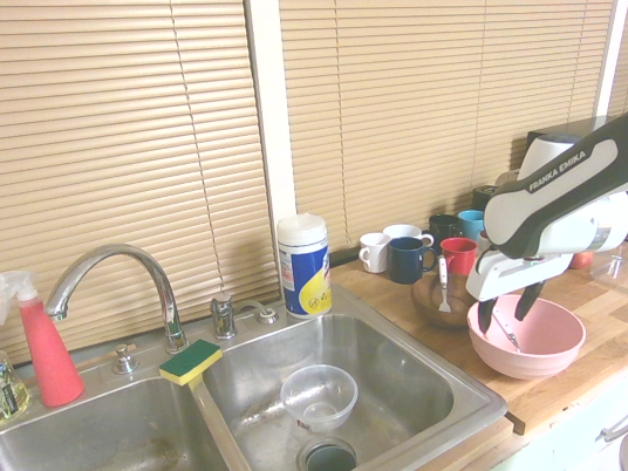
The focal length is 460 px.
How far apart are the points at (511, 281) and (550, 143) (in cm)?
22.6
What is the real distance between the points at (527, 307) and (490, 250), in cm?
19.6
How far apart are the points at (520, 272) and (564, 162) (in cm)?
28.1
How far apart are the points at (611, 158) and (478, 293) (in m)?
0.317
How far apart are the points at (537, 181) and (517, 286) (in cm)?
27.2
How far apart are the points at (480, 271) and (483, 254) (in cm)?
2.7
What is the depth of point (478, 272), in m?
0.714
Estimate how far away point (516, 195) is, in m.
0.561
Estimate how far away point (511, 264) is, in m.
0.715
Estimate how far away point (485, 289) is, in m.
0.720
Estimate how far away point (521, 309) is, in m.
0.833
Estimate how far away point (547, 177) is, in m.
0.516
